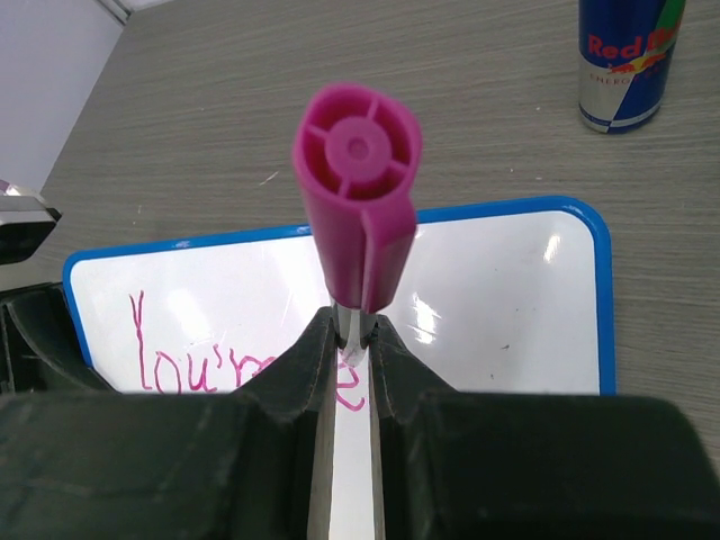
(1) Work out which of point (560, 99) and point (570, 387) is closer to the camera.
Solution: point (570, 387)
(2) Work out which of point (52, 278) and point (615, 414) is closer to the camera.
Solution: point (615, 414)
(3) Work out which of point (645, 65) and point (532, 359) is closer to the camera.
Solution: point (532, 359)
(4) Say the depth of point (15, 144).
Solution: 0.653m
(5) How much distance lies between point (645, 65) and point (615, 414), point to point?
Solution: 0.291m
(6) Point (560, 99) from point (52, 278), distance?
Solution: 0.594m
